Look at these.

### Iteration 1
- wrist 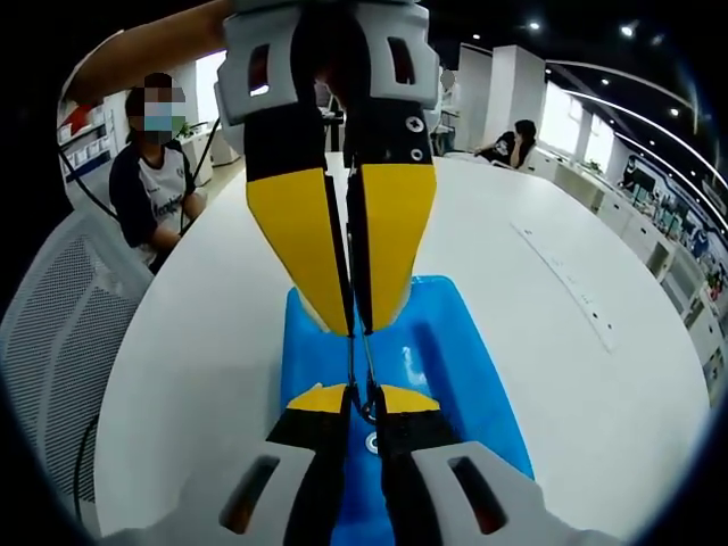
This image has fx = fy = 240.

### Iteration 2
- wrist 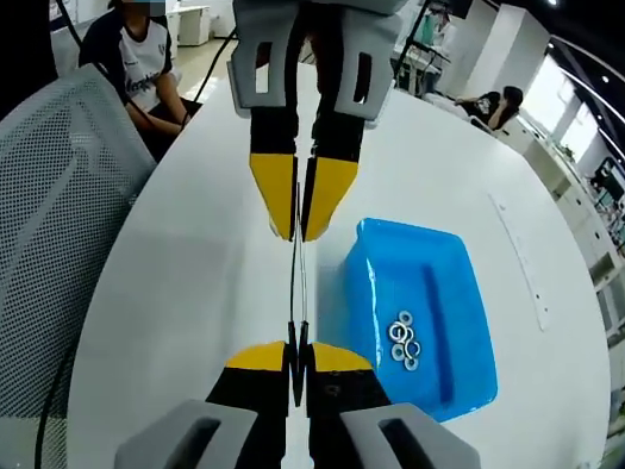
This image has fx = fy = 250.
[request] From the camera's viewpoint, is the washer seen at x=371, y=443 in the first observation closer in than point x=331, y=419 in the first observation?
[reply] No
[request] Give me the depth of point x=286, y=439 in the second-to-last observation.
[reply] 6.1 cm
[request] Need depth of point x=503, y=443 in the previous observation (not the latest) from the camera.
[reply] 9.5 cm
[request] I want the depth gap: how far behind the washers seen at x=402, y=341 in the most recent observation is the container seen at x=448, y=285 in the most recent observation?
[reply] 3.2 cm
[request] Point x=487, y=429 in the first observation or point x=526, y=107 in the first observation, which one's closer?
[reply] Point x=487, y=429 in the first observation
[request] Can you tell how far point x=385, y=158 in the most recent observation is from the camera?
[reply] 38.2 cm
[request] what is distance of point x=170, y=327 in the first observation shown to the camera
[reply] 18.4 cm
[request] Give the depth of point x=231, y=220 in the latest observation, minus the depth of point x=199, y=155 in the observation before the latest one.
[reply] -215.8 cm
